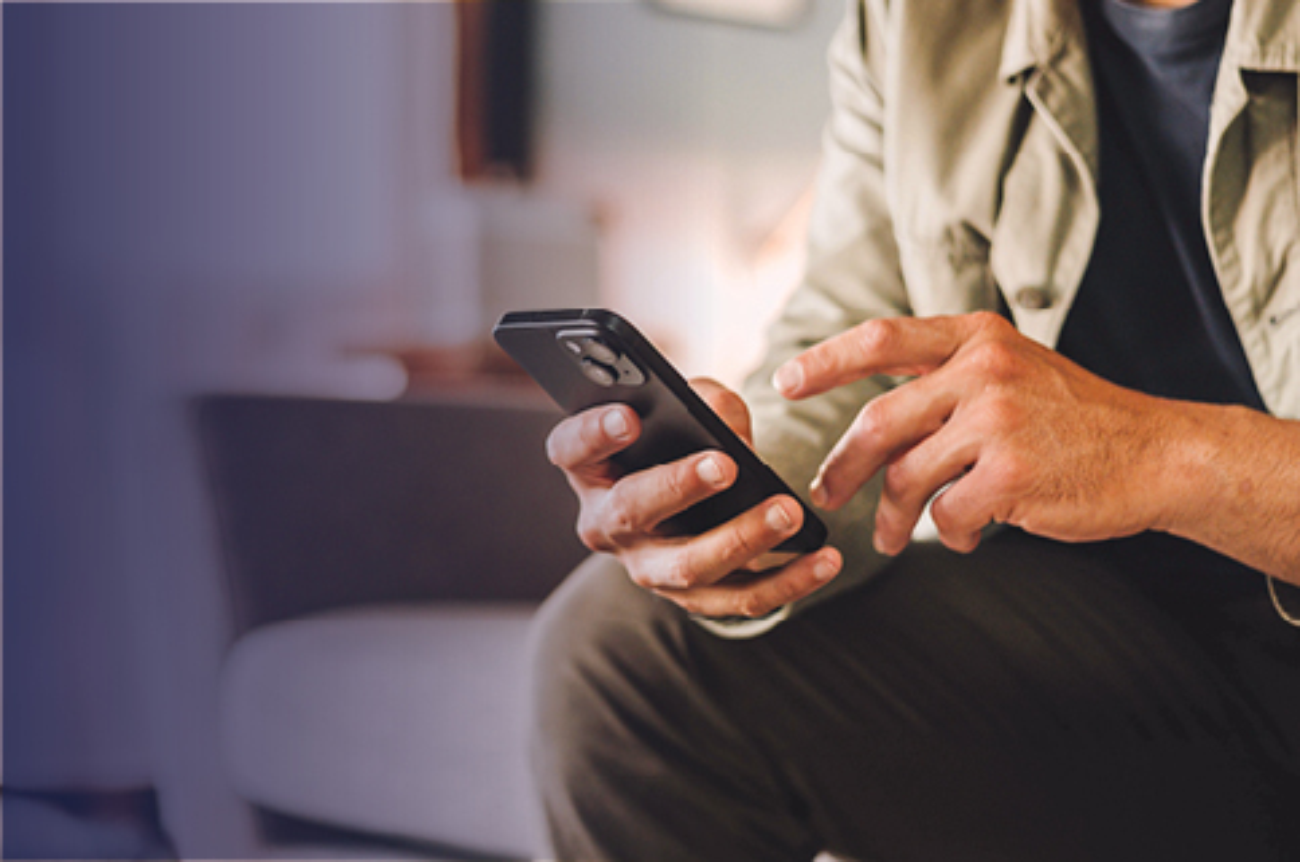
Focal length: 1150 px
From the lens, the black smartphone at (656, 401) is about 43 cm away.
Lengthwise, the black smartphone at (656, 401) comes in at around 14 cm.
